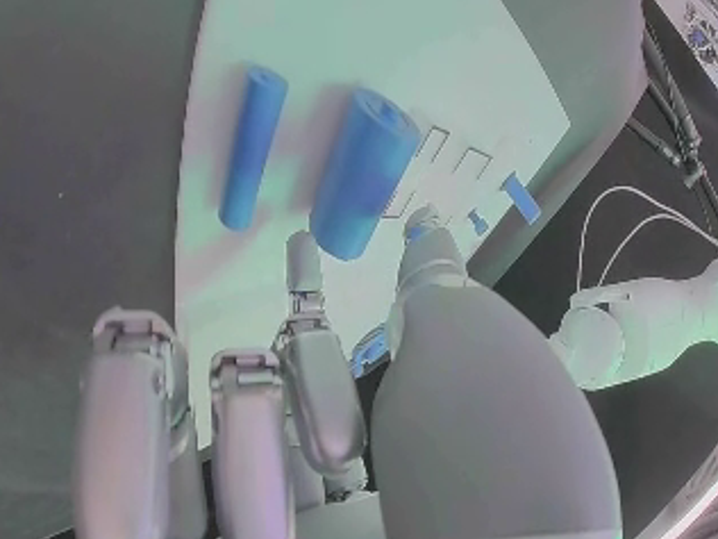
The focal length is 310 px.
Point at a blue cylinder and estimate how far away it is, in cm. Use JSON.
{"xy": [378, 142], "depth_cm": 11.0}
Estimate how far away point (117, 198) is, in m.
0.09
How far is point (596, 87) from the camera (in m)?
0.27
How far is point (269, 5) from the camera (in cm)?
7.5
